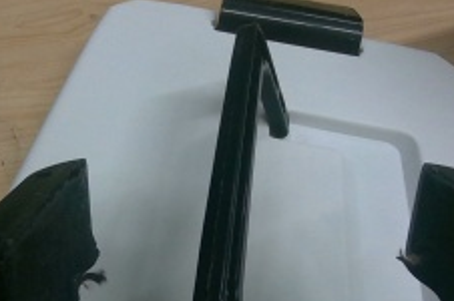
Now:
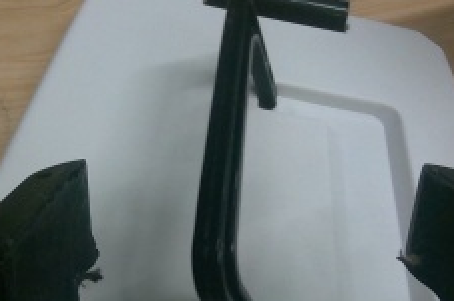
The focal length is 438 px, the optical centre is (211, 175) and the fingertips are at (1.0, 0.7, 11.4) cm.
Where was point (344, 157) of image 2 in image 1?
[359, 187]
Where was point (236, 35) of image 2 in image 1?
[244, 60]
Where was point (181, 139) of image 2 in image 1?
[188, 172]
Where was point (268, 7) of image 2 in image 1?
[278, 31]
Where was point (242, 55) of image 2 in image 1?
[250, 80]
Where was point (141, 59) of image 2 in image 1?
[150, 87]
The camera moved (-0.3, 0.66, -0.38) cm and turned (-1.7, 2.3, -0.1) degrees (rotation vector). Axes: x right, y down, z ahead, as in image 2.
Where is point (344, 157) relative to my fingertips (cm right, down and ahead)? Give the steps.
Same point in image 1: (359, 187)
Lens distortion: small
With the camera's turn undone = (359, 187) rotated by (1.7, -2.3, 0.1) degrees = (340, 174)
Parallax in y = 174 - 157 = 17 px
Pixels from centre = 174 - 175 = -1 px
Depth = (focal length × move down - pixels from centre × move ahead) / parallax = (438 × 0.66 - (-1) × (-0.38)) / 17 = (289.08 - 0.38) / 17 = 288.7 / 17 = 17.0 cm
Right of the camera = (x - centre x) × depth / focal length = (344 - 211) × 17.0 / 438 = 5.2 cm
Down from the camera = (y - centre y) × depth / focal length = (157 - 175) × 17.0 / 438 = -0.7 cm
From the fingertips = (right, down, depth) - fingertips = (5.2, -0.7, 17.0) - (1.0, 0.7, 11.4) = (4.2, -1.4, 5.6) cm
Would closing now pinch that exact spot? no
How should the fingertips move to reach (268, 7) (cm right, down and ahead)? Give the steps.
Same point in image 1: (278, 31)
Lens distortion: small, but the point shifts too little to triangulate reliably
Depth by eye ≈ 20.5 cm
Right of the camera = (x - centre x) × depth / focal length = (268 - 211) × 20.5 / 438 = 2.7 cm
Down from the camera = (y - centre y) × depth / focal length = (7 - 175) × 20.5 / 438 = -7.9 cm
From the fingertips = (right, down, depth) - fingertips = (2.7, -7.9, 20.5) - (1.0, 0.7, 11.4) = (1.7, -8.6, 9.1) cm
Would closing now pinch that exact spot? no
